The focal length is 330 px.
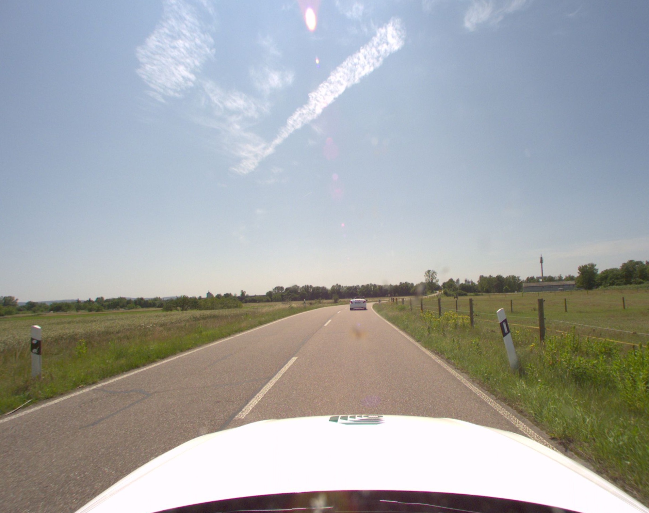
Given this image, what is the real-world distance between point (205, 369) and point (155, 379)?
907mm

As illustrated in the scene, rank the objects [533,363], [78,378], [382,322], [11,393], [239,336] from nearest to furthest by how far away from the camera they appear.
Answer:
[533,363], [11,393], [78,378], [239,336], [382,322]

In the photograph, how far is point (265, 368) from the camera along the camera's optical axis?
6784 mm

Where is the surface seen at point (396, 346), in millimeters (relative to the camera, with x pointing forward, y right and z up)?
(9074, 2060, -2556)

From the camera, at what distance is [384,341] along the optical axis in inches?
395

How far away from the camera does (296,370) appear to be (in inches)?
259

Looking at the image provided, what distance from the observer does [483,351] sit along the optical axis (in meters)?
6.81

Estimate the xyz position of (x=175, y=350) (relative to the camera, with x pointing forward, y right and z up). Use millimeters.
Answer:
(9390, -4136, -2629)

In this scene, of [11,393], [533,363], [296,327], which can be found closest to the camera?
[533,363]

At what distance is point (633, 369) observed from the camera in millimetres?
4048

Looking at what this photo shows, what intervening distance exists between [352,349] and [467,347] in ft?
10.3

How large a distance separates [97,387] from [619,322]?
22.5 m

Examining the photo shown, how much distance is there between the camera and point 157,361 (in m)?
8.19

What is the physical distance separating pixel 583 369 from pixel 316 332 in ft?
31.6

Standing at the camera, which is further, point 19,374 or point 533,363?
point 19,374

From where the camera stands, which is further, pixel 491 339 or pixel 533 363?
pixel 491 339

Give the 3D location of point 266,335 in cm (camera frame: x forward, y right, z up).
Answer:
(1273, -221, -305)

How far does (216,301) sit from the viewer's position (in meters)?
68.4

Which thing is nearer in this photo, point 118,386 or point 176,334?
point 118,386

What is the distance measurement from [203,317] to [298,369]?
24906mm

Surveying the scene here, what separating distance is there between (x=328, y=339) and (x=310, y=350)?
2.14 m

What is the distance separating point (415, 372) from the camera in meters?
5.93

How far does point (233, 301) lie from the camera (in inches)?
2781
